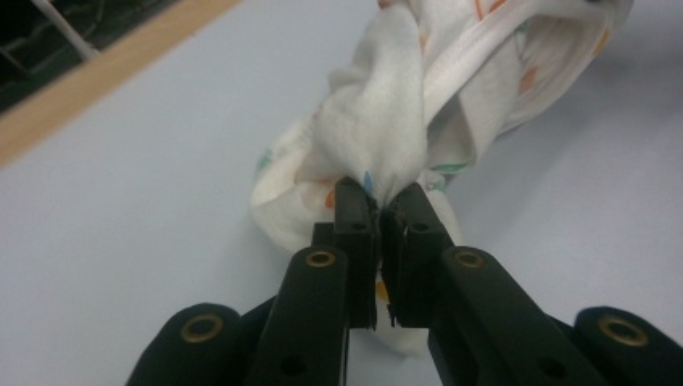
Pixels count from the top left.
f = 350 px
Q: Seen from the camera, which is farther off, the point at 413,338 or the point at 247,142?
A: The point at 247,142
Q: Who is nearer to the camera, the point at 71,272 or the point at 223,92?
A: The point at 71,272
Q: Checking: how far is the point at 95,229 from the point at 223,92?
A: ~11.5 cm
